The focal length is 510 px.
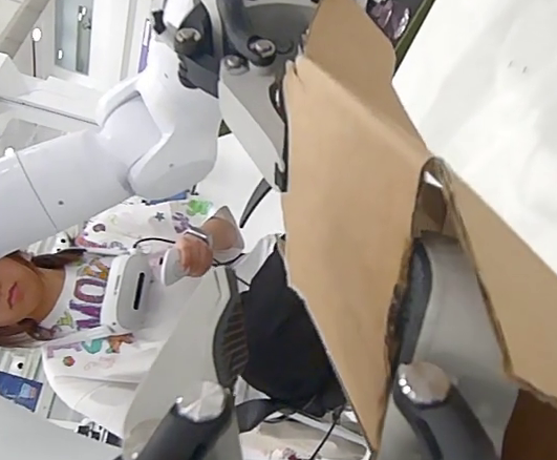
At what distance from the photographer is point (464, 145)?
445mm

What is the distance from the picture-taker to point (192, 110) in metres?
0.461

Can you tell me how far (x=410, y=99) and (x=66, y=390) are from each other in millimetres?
819

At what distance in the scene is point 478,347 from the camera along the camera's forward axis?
85 millimetres

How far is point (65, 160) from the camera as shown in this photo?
51.9cm

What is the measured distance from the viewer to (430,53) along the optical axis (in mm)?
544

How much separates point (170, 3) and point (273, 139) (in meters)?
0.119

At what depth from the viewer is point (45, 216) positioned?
1.741 ft

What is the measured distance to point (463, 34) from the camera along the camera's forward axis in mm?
480

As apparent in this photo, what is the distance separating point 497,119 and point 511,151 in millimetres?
39

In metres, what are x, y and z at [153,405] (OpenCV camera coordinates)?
(-0.022, 0.030, 0.086)

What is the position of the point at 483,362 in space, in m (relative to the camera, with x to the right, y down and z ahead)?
(0.036, 0.023, 0.084)

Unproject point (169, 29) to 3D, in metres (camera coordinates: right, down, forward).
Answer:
(-0.054, -0.098, 0.255)

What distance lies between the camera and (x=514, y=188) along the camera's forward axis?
36.5 cm

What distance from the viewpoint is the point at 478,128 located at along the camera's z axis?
42.7 cm
